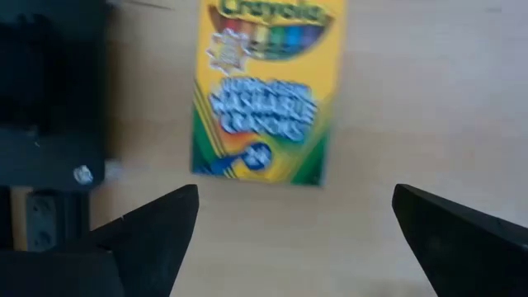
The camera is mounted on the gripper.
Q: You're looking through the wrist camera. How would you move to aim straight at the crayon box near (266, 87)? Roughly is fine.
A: left 1 cm / up 4 cm
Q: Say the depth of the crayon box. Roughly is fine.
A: 14 cm
